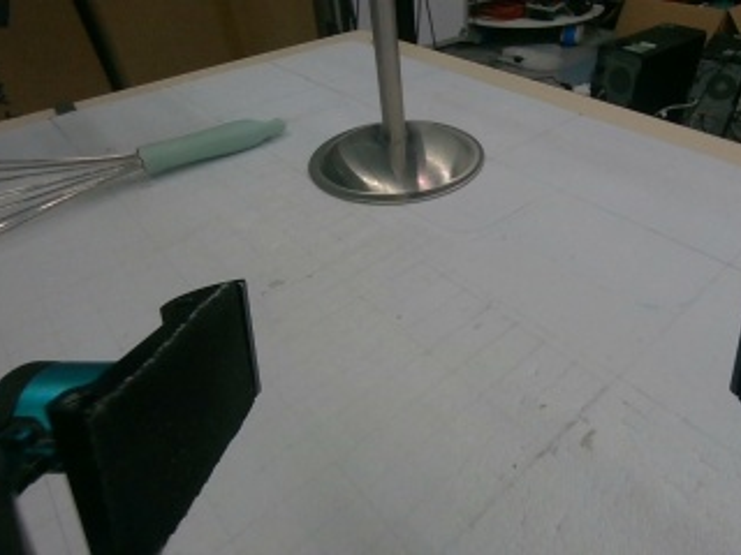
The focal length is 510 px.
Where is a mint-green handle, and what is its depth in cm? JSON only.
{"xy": [232, 137], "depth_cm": 44.7}
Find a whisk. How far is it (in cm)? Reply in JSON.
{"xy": [5, 190], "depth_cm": 41.6}
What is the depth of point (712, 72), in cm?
152.5
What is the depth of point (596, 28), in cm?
260.0
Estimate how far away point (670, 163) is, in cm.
41.2
